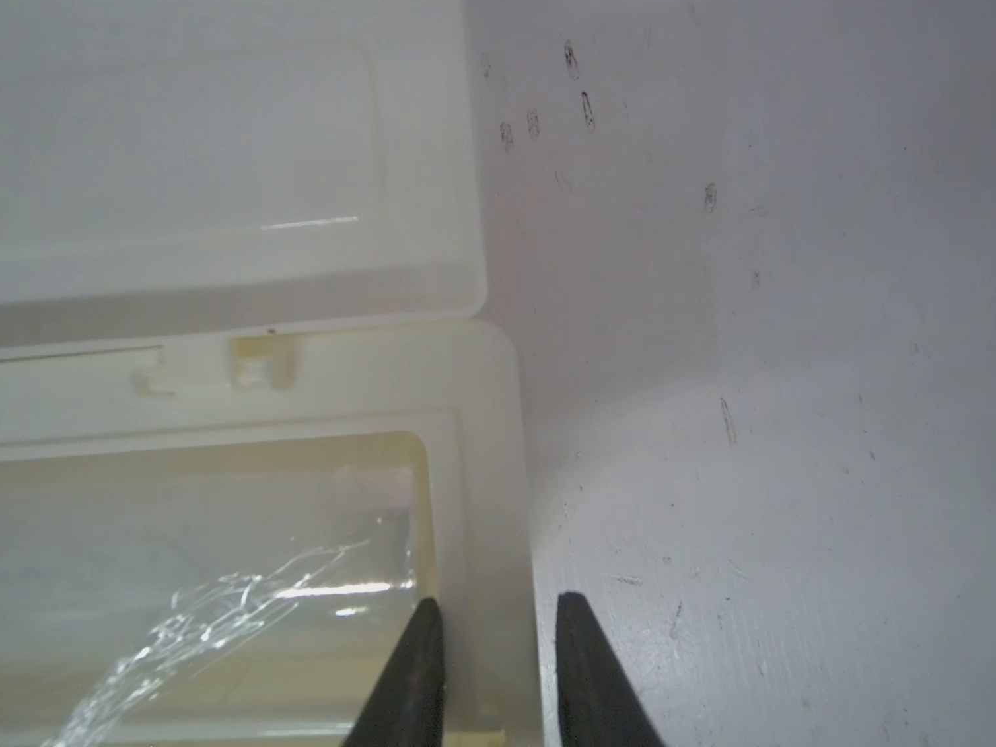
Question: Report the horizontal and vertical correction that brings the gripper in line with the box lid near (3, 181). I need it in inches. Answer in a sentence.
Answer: Depth aside, aligning with the box lid near (3, 181) needs a move of 4.6 inches to the left and 3.0 inches up.

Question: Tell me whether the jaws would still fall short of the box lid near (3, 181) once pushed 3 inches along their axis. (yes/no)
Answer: No.

